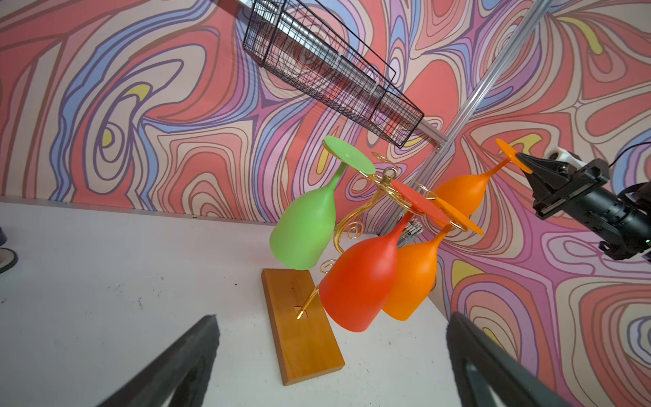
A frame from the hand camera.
1. Say the depth of pixel 334,284. (Unit: centimetres) Tell me briefly.
Roughly 28.4 centimeters.
2. what's the real distance pixel 184,69 to pixel 571,57
(Unit: centimetres) Tell me briefly.
Around 100.6 centimeters, point to point.
3. At what distance from the camera does pixel 60,142 appear (centimetres)? Tell me briefly.
It's about 40.1 centimeters away.
